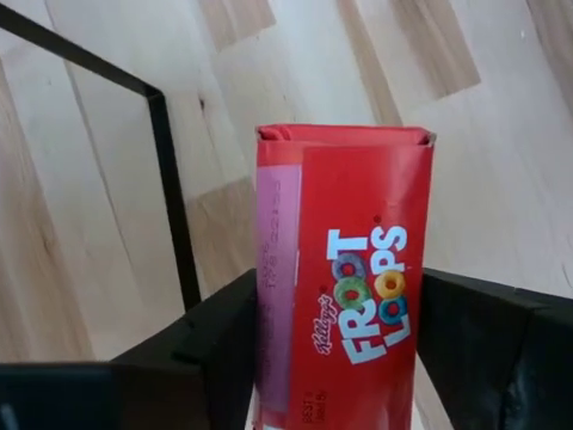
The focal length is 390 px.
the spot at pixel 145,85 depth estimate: 24 cm
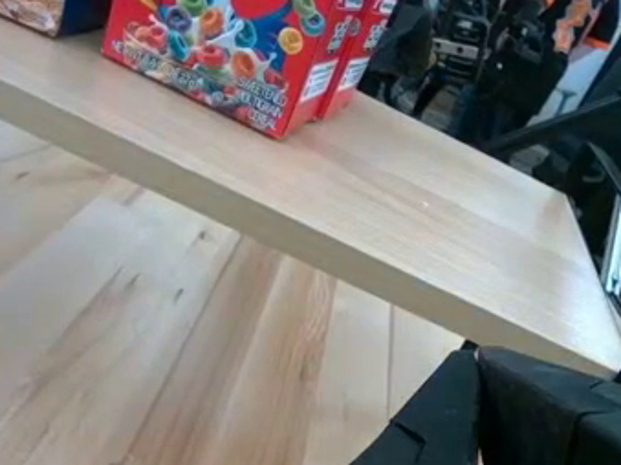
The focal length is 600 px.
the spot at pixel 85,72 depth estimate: 22 cm
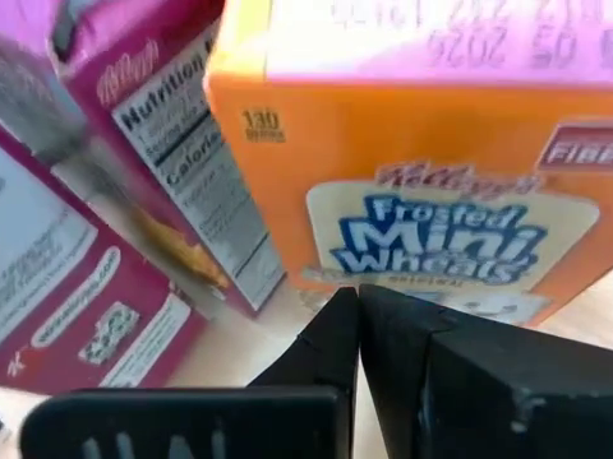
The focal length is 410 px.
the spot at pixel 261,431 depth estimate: 4 cm
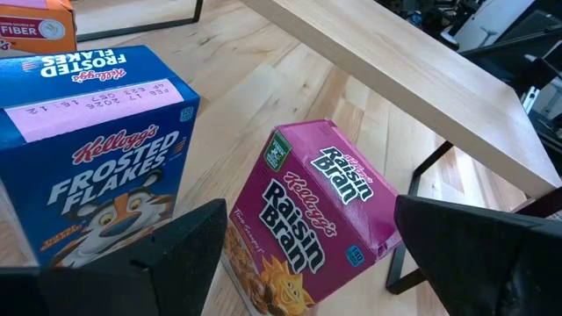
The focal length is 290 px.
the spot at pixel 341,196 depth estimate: 12 cm
